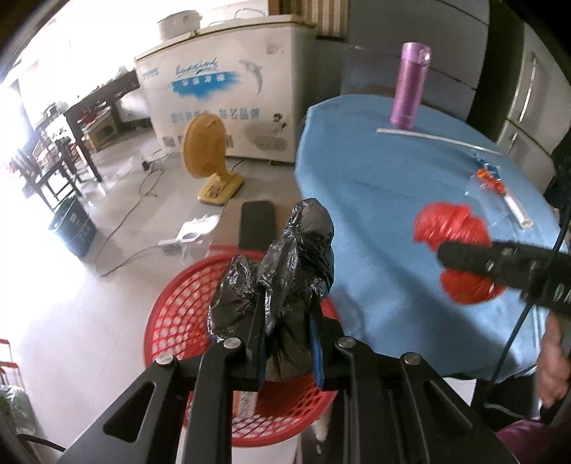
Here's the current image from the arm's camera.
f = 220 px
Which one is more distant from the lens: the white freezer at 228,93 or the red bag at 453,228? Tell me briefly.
It would be the white freezer.
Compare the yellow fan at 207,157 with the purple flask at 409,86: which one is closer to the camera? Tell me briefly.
The purple flask, by the look of it.
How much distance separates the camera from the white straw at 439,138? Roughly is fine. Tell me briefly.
I'd estimate 400 mm.
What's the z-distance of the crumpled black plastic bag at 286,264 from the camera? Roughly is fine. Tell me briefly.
About 109 mm.
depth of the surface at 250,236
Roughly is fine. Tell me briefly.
Its depth is about 450 mm.
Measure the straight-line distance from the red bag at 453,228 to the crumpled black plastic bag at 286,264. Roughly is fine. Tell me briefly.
Approximately 110 mm.
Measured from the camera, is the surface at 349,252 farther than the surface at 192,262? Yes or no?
no
